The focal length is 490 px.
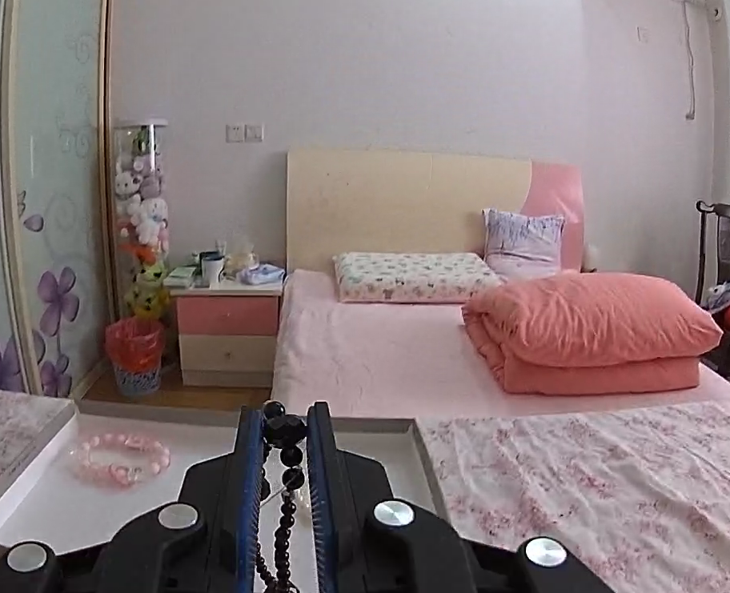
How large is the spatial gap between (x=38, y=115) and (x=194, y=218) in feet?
3.044

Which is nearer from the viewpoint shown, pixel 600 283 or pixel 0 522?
pixel 0 522

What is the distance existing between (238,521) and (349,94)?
231.8 cm

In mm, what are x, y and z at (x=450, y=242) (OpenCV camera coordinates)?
(406, -251, 2310)

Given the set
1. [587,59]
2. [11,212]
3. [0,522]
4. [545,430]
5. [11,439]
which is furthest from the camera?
[587,59]

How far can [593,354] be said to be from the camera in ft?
3.811

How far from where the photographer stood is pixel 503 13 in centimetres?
214.7

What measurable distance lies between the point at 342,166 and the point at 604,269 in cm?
156.0

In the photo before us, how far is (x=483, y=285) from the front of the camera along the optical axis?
6.253 ft

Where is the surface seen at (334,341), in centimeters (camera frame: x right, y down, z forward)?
(-9.2, 13.8, 152.7)

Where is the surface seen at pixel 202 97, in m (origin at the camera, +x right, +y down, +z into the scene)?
(-0.738, -0.942, 2.092)

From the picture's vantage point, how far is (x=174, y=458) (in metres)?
0.393

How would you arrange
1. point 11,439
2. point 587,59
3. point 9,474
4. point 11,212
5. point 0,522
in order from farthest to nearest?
point 587,59 > point 11,212 > point 11,439 > point 9,474 > point 0,522

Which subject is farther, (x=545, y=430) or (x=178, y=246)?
(x=178, y=246)

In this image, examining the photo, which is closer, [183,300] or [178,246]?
[183,300]

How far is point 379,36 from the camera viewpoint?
211.6 cm

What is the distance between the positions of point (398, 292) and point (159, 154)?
125.5cm

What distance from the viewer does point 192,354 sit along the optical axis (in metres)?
2.025

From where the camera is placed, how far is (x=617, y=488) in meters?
0.380

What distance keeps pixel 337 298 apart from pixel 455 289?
0.462 m

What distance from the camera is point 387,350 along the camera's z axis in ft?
4.861

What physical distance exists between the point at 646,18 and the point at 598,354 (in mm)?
2326

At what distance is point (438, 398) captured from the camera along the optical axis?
1.201 m
